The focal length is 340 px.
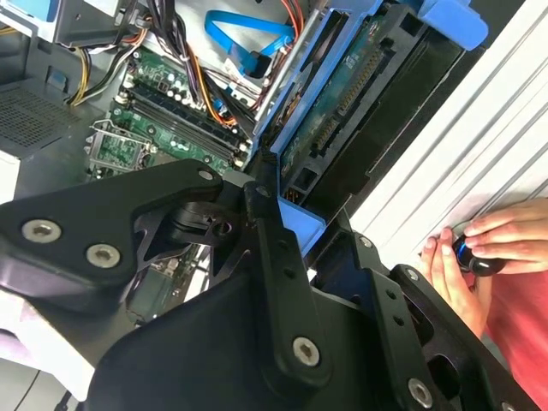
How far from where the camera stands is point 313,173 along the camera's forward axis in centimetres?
12.9

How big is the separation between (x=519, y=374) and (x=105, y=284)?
29.83 inches

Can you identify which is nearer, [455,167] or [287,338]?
[287,338]

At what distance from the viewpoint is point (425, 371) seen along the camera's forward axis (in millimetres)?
75

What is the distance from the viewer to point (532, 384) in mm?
561

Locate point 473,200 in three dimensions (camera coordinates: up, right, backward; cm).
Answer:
(0.3, 27.3, -45.6)

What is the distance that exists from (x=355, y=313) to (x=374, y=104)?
0.068m

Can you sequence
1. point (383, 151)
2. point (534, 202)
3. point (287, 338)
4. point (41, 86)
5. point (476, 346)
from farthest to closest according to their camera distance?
point (534, 202)
point (41, 86)
point (383, 151)
point (476, 346)
point (287, 338)

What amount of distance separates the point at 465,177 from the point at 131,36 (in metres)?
0.429

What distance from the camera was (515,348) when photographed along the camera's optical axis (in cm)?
59.4

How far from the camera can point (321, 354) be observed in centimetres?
6.7

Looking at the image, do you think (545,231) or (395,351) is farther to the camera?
(545,231)

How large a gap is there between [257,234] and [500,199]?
1.560 feet

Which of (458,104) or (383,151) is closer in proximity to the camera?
(383,151)

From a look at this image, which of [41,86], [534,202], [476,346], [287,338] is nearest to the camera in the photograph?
[287,338]

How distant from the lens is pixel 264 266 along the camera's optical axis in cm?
8.2

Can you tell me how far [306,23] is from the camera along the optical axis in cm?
26.9

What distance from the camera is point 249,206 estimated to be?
0.367ft

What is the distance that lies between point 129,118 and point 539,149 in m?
0.506

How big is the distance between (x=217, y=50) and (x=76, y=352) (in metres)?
0.378

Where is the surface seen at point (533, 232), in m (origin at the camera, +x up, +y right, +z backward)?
(-0.035, 0.311, -0.399)

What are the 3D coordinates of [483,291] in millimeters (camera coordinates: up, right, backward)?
(-129, 307, -489)

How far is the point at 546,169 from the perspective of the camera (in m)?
0.430
